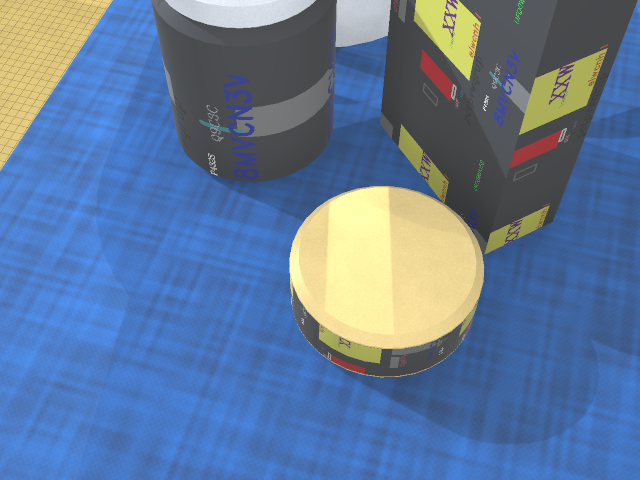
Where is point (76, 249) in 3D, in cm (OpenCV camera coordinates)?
(-11.8, 0.5, 41.4)

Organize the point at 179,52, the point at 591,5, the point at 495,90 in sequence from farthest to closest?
the point at 179,52 > the point at 495,90 > the point at 591,5

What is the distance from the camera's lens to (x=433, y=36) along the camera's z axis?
0.372m

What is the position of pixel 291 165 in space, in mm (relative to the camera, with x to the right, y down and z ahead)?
(-14, -37, 428)

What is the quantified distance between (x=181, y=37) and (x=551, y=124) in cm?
16.0

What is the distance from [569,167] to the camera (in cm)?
38.8

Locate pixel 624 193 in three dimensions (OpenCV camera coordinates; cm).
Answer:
(15.5, -2.4, 43.5)

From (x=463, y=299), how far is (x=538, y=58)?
104 millimetres

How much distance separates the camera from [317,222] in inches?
14.97

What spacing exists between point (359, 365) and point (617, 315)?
0.411 ft

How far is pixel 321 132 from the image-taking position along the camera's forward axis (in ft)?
1.409

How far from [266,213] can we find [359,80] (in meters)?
0.106

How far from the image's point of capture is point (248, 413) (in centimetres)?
36.5

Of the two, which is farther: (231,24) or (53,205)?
(53,205)

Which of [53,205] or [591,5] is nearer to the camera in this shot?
[591,5]

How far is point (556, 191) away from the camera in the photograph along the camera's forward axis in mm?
400

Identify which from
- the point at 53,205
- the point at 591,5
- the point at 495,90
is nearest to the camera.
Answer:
the point at 591,5

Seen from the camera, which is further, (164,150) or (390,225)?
(164,150)

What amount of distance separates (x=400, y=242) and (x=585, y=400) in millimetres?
105

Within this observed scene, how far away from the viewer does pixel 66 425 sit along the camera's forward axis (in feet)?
1.186

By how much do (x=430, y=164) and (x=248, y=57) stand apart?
0.113m

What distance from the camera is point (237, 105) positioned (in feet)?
1.268

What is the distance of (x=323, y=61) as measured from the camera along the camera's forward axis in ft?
1.285
